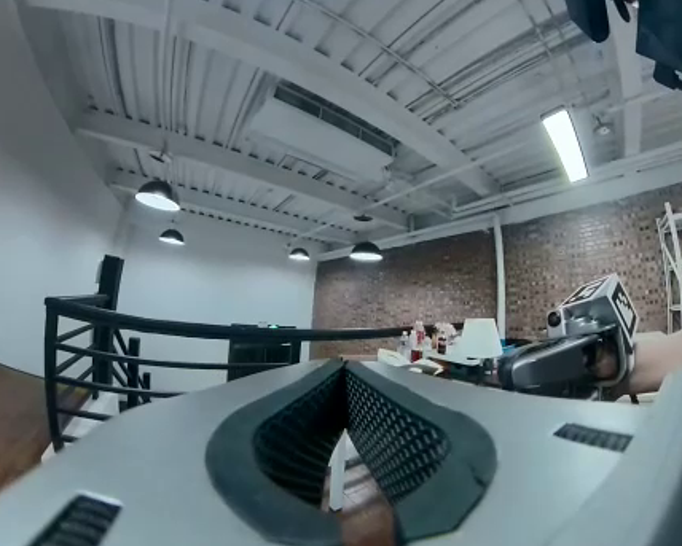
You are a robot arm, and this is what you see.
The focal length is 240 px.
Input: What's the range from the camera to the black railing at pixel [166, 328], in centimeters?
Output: Roughly 110.1 cm.
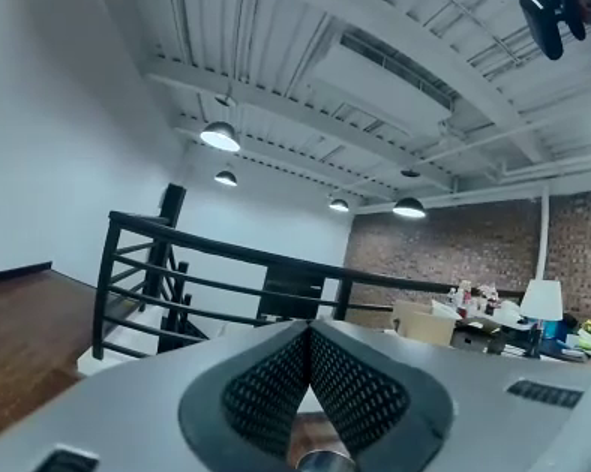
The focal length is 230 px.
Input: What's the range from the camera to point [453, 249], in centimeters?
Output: Roughly 356.7 cm.
